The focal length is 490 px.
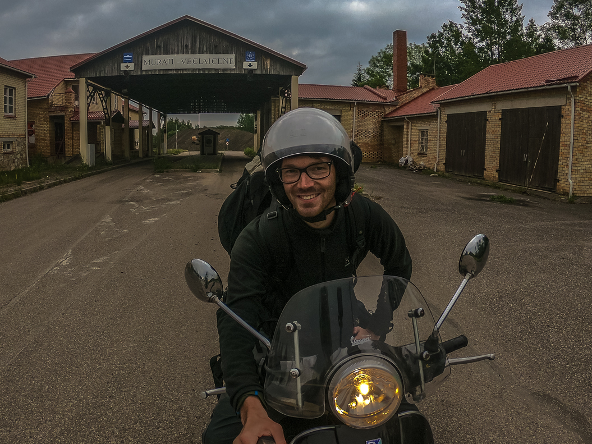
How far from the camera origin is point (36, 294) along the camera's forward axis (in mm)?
5453

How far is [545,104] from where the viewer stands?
16.4 metres

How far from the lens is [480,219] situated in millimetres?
10979

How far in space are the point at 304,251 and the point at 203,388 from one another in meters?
1.97

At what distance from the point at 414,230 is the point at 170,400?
7.05 metres

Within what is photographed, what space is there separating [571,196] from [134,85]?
22.4 m

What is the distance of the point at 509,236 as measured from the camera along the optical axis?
9.28 m

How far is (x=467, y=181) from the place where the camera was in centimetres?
2012

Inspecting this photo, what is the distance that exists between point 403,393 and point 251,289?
74 centimetres

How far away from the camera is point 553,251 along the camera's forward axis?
26.8ft

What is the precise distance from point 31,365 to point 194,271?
9.33ft

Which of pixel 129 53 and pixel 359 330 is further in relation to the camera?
pixel 129 53

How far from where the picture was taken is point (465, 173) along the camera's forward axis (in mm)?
21093

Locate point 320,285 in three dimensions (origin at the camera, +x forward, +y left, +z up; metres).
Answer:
(1.57, -0.08, -0.20)

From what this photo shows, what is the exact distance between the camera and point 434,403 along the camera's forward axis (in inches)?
132

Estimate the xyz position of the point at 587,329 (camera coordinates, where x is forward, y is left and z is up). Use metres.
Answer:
(4.78, -2.77, -1.02)

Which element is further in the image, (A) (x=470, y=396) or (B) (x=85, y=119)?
(B) (x=85, y=119)

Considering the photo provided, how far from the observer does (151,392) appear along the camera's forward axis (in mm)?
3417

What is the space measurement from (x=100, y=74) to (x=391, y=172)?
47.3 ft

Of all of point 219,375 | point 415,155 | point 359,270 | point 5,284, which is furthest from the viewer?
point 415,155

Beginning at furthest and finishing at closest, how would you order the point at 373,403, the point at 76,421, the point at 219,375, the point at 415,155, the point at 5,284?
1. the point at 415,155
2. the point at 5,284
3. the point at 76,421
4. the point at 219,375
5. the point at 373,403

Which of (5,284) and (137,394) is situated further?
(5,284)

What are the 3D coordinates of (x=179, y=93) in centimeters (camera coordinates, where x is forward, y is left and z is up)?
(3254, 785, 865)
